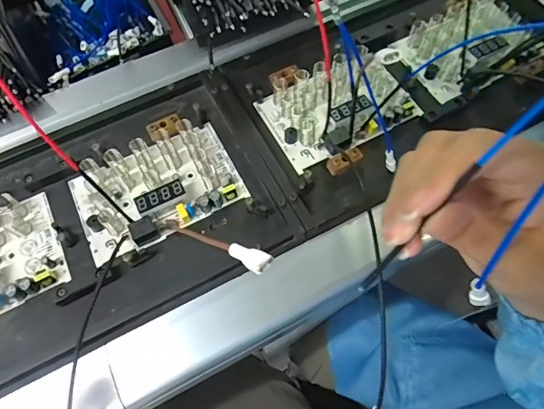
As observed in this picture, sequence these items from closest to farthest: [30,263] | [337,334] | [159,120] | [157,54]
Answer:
[30,263], [159,120], [157,54], [337,334]

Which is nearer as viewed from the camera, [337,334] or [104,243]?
[104,243]

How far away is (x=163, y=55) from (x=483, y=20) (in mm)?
341

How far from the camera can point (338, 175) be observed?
34.7 cm

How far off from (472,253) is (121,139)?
1.041ft

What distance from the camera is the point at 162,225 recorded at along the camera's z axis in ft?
1.097

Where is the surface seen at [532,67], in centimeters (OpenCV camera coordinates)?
(25.4, -13.4, 39.2)

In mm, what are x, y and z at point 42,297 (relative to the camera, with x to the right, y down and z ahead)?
(-179, 72, 312)

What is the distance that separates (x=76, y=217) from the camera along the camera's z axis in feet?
1.120

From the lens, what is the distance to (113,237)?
1.087 feet

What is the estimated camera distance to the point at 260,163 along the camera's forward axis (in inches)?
13.75

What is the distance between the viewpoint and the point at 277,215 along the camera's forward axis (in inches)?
12.99

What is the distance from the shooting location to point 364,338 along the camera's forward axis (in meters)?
0.487

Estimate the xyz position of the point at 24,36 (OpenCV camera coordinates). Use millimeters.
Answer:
(-299, -203, 486)

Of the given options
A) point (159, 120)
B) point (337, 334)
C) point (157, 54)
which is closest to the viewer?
point (159, 120)

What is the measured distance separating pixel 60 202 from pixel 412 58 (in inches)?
14.17

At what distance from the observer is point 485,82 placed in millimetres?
390

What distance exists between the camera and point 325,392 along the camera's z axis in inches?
19.11

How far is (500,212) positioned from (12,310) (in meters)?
0.339

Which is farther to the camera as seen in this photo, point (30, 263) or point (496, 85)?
point (496, 85)

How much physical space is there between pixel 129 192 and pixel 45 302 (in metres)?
0.108

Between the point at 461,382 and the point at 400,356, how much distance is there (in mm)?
65

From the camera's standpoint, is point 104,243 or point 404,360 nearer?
point 104,243
